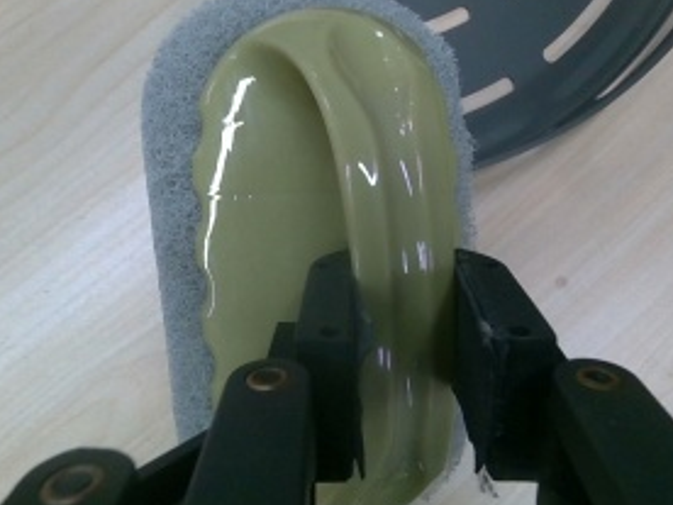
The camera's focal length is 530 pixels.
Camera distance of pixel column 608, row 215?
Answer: 26.9 centimetres
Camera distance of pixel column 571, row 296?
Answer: 26.7 centimetres
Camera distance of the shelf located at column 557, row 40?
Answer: 26.2 centimetres
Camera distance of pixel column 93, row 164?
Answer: 23.6 centimetres
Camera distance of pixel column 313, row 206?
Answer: 11.3 centimetres
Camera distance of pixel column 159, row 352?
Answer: 24.0 centimetres
